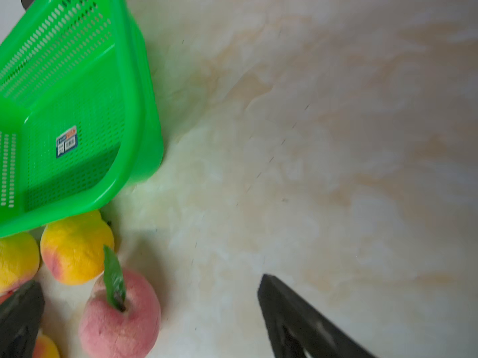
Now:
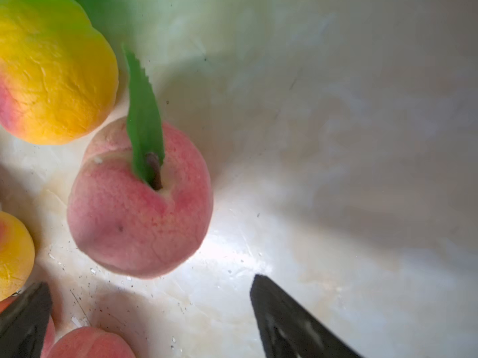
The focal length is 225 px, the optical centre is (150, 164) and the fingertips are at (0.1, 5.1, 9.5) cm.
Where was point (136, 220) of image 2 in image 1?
[107, 328]
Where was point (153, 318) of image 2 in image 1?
out of view
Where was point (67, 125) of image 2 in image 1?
[84, 274]
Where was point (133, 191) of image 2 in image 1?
[107, 312]
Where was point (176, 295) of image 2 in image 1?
out of view
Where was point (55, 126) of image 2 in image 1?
[78, 275]
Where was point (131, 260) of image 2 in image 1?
[105, 353]
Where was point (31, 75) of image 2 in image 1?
[68, 252]
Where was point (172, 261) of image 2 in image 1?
[129, 355]
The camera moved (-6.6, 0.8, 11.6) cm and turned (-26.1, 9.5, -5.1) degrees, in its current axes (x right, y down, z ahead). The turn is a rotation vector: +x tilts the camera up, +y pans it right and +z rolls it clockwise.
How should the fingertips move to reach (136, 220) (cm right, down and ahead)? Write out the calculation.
In image 1: (107, 328)
Lens distortion: small
With the camera's turn undone = (107, 328) rotated by (26.1, -9.5, 5.1) degrees = (70, 202)
Shift in x = 70 - 136 = -66 px
Pixels from centre = 70 - 150 = -80 px
Depth = (focal length · move right - pixels from centre · move ahead) / shift = (225 · (-6.6) - (-80) · 11.6) / (-66) = (-1485 - (-928)) / (-66) = -557 / (-66) = 8.4 cm
Right of the camera ≈ -0.5 cm
Down from the camera ≈ 1.9 cm
Offset = (right, down, depth) - fingertips = (-0.5, 1.9, 8.4) - (0.1, 5.1, 9.5) = (-0.6, -3.2, -1.1) cm
Is that point where the fingertips would close? no
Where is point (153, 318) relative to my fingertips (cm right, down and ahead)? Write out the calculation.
In image 1: out of view, so can't triangulate
Depth by eye ≈ 17.6 cm
Right of the camera ≈ 0.2 cm
Down from the camera ≈ 11.2 cm
Offset = (right, down, depth) - fingertips = (0.2, 11.2, 17.6) - (0.1, 5.1, 9.5) = (0.1, 6.1, 8.1) cm
Is that point where the fingertips would close? no
